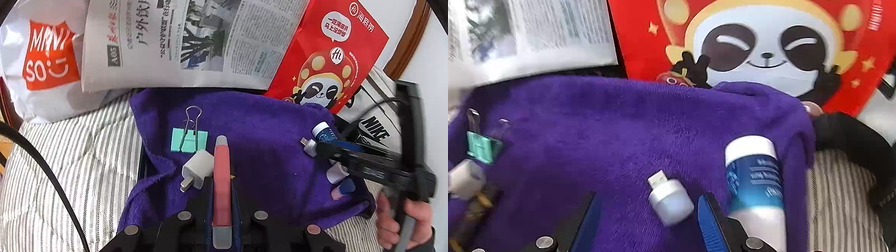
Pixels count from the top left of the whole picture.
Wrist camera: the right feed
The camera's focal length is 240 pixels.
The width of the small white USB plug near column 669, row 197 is 2.4 centimeters.
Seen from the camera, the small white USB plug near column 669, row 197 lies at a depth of 13.8 centimeters.
